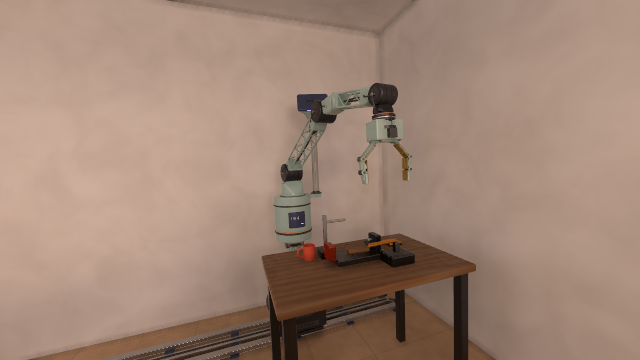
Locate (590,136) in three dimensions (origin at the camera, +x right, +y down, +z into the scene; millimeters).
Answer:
(1213, -195, 1075)

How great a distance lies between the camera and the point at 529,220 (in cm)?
132.3

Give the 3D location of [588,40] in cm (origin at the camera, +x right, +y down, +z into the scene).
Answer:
(118.9, -61.8, 106.2)

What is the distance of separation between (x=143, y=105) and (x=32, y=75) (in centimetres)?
65.9

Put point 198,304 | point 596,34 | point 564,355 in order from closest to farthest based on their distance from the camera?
point 596,34 < point 564,355 < point 198,304

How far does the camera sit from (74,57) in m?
1.725

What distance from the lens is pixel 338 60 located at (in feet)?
7.837

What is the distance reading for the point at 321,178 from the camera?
2.393m

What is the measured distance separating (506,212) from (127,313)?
2829 mm

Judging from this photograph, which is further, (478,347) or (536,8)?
(478,347)

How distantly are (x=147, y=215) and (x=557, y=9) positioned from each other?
2.862 meters

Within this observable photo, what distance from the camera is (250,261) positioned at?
7.239 ft

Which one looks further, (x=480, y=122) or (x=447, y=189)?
(x=447, y=189)

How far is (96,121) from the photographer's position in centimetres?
178.5

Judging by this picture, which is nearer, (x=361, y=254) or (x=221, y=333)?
(x=361, y=254)

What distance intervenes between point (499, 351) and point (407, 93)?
2016mm

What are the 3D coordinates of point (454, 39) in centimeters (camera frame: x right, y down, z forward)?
(94.7, -98.9, 168.9)

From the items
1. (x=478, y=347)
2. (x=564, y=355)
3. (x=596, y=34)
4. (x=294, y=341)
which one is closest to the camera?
(x=294, y=341)

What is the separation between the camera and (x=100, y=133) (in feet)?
5.895

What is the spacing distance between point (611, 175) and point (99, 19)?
10.416 feet

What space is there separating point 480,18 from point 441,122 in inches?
26.29

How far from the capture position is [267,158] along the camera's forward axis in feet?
7.249

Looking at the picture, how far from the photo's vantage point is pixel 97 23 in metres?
1.758
